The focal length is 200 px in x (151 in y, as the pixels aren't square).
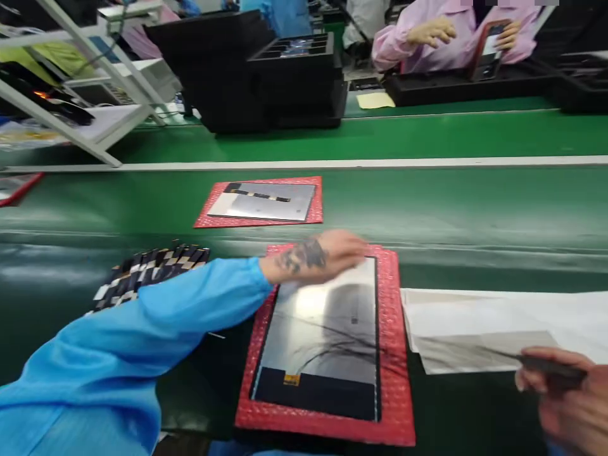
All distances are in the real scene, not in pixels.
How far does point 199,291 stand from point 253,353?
0.152 metres

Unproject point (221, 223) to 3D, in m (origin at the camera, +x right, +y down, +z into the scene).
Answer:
(-0.187, -0.014, 0.458)

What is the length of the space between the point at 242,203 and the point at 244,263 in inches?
11.76

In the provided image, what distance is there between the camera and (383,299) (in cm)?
27.8

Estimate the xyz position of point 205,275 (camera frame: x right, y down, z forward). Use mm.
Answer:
(-108, 69, 223)

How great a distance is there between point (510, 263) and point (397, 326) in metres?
0.245

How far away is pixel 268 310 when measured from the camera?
29.4cm

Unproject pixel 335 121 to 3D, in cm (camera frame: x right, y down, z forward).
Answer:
(10.5, -47.0, 64.1)

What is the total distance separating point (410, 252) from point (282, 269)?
241 millimetres

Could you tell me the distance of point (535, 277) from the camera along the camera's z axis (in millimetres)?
306

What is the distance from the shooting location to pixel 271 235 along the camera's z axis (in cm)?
42.4

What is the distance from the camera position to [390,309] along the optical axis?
0.272 m

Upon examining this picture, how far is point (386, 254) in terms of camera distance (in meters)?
0.318

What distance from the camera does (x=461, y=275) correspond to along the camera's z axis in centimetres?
32.2

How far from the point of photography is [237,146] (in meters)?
0.753

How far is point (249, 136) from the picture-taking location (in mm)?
740
